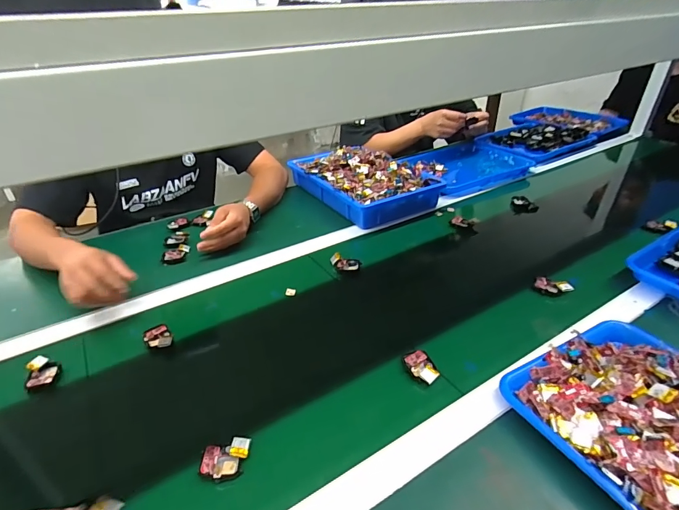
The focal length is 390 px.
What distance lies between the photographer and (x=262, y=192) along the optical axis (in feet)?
2.919

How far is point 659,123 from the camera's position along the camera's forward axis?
159.6 cm

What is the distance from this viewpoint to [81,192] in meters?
0.840

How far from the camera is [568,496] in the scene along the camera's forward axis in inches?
15.44

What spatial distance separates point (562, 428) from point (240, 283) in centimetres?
51.7

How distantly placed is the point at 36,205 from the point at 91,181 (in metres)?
0.120

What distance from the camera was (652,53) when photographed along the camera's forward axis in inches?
15.07

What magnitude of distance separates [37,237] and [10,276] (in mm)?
147

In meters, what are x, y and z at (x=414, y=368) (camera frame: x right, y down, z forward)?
(0.097, 0.150, 0.524)

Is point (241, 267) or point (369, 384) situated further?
point (241, 267)

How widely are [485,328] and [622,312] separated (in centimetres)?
22.3

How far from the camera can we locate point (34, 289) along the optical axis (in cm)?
72.0

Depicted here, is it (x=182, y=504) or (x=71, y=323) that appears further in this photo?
(x=71, y=323)

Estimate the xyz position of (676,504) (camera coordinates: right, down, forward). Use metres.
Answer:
(0.296, 0.220, 0.362)

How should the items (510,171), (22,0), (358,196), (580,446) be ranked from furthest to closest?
(510,171), (358,196), (580,446), (22,0)

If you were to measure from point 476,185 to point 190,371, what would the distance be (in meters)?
0.816

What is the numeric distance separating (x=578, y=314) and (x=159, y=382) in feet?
2.139

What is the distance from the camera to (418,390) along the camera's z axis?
50.6cm

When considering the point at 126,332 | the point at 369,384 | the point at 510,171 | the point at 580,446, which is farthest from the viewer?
the point at 510,171

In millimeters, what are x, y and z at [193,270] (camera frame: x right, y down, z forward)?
(-283, 29, 740)

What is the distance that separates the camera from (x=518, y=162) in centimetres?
108.5

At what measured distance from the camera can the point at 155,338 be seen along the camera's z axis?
564 millimetres

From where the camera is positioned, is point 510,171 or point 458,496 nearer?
point 458,496
